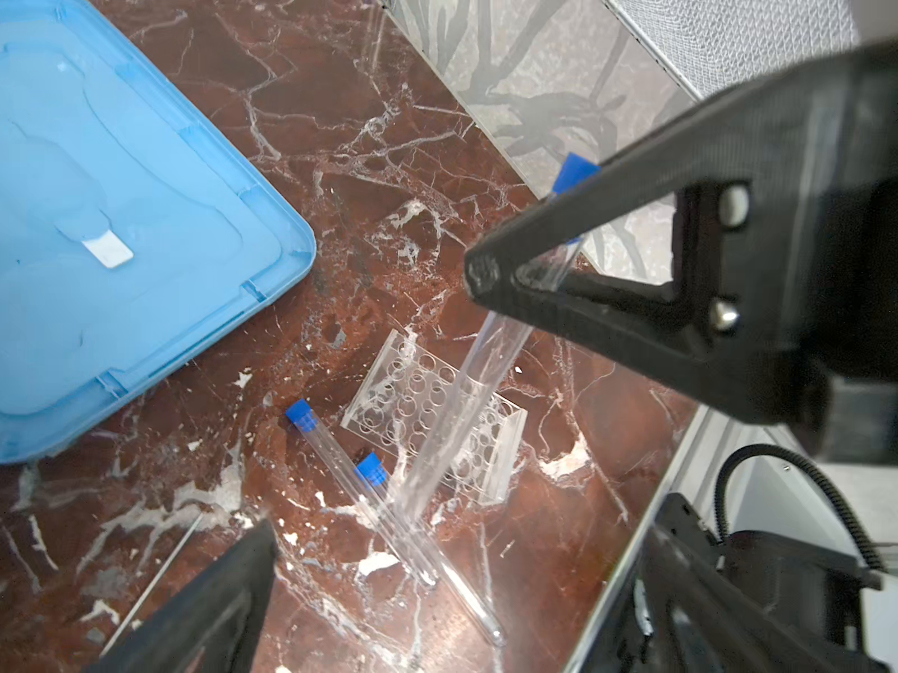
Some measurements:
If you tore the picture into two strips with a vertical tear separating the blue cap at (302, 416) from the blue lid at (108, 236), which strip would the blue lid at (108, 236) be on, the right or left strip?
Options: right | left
left
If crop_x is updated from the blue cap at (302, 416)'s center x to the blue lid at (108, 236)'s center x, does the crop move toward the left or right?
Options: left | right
left
